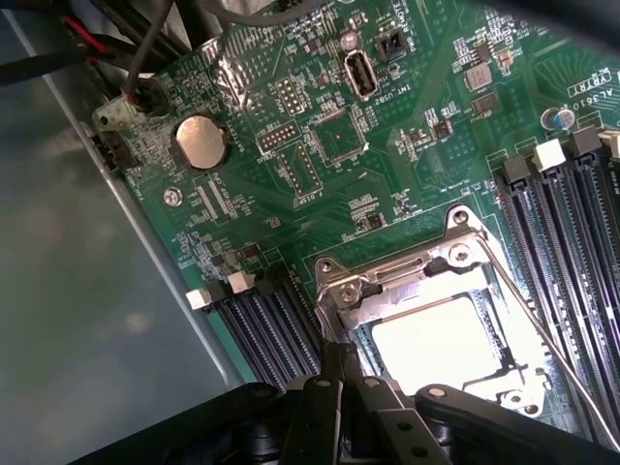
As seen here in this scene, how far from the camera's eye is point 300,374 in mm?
178

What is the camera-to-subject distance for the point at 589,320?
147 mm

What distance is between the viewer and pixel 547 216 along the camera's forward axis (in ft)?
0.448

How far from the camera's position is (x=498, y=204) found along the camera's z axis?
141mm

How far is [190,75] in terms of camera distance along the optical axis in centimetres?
14.4

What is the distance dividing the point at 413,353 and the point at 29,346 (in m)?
0.134

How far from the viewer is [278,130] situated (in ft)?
0.476

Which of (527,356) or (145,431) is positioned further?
(527,356)

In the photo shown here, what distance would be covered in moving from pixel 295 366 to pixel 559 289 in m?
0.115

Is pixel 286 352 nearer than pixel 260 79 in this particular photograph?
No

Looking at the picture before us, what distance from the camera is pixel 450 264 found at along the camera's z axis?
0.146 meters

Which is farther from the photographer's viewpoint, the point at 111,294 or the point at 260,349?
the point at 260,349

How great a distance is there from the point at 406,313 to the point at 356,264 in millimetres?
28

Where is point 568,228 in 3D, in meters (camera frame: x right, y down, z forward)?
(0.094, -0.003, 0.137)

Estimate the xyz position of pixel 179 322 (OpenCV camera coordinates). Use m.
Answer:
(-0.056, 0.037, 0.165)

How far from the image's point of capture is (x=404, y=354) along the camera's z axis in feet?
0.522

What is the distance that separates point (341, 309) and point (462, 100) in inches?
3.61

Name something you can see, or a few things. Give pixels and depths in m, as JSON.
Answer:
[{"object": "cpu", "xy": [436, 341], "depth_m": 0.155}, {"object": "round battery", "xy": [200, 142], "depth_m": 0.146}]
